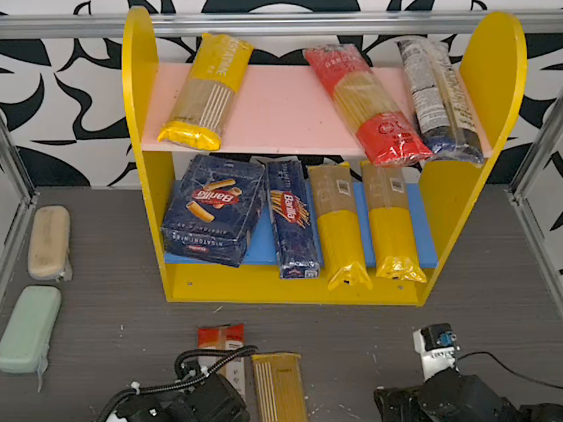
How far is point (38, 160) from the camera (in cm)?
121.7
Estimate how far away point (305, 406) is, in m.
0.881
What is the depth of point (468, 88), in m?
0.807
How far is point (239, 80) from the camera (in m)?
0.821
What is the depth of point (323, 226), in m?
0.954
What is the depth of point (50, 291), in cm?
100.6
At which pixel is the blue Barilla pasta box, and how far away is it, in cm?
(210, 209), 91.7 cm
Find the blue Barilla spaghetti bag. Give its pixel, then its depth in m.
(297, 235), 0.910 m
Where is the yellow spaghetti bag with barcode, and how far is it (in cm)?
(394, 225), 93.9 cm
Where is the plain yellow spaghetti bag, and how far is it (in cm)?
(340, 221), 94.9 cm
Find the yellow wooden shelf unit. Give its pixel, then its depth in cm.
(286, 209), 94.5 cm
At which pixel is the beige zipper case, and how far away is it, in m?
(51, 249), 1.073 m
